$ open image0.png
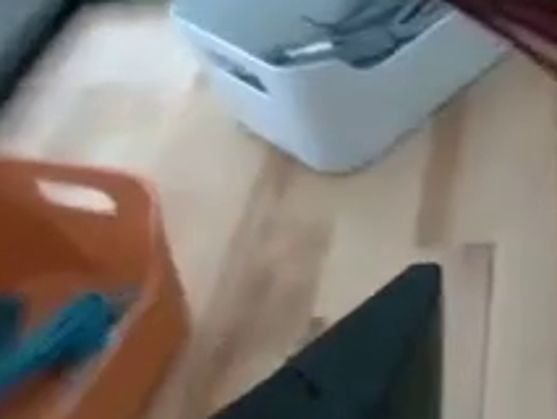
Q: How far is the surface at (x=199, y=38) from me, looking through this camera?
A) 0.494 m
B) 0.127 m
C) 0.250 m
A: A
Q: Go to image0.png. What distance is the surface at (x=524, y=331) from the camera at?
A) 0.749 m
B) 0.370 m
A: B
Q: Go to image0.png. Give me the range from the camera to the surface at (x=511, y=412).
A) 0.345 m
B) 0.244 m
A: A
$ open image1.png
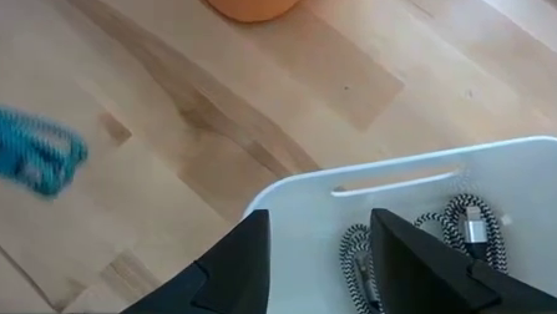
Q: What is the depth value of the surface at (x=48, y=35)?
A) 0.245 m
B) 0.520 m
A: A
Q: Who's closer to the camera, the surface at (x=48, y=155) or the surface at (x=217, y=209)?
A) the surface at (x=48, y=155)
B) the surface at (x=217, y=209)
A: A
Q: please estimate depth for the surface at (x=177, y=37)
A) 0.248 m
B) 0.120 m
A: A
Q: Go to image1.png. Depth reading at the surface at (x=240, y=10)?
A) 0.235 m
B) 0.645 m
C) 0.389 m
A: A
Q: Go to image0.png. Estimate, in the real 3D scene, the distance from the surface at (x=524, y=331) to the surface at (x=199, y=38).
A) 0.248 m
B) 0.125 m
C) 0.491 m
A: A
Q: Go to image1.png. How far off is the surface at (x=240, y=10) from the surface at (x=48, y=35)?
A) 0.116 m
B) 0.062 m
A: A
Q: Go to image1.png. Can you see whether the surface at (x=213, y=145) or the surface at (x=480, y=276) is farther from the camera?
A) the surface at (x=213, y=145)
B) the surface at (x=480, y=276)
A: A
